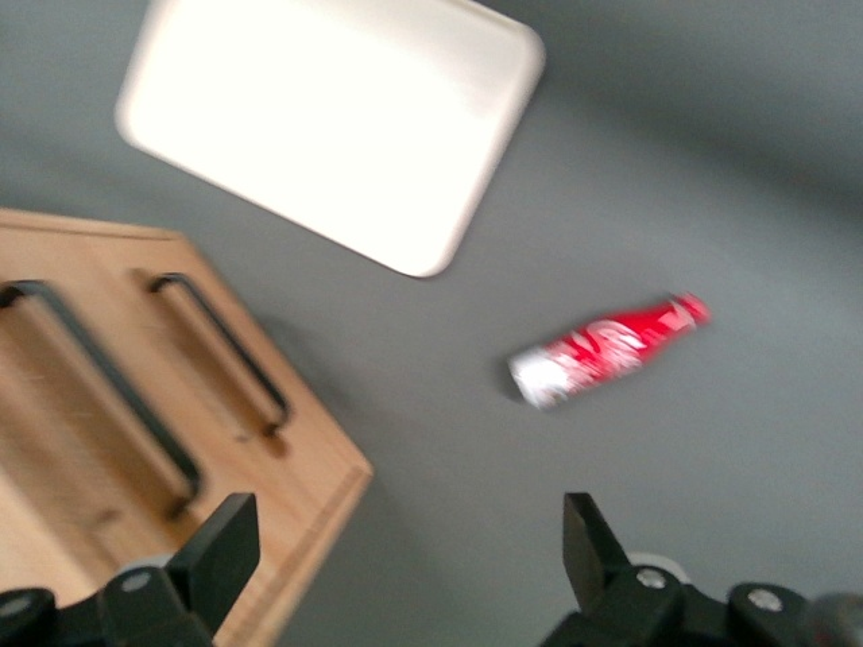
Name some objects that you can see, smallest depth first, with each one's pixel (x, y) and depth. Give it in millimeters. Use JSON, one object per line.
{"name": "wooden drawer cabinet", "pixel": [138, 392], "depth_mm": 323}
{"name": "red soda bottle", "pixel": [610, 348], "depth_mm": 507}
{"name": "white tray", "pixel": [378, 128], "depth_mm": 532}

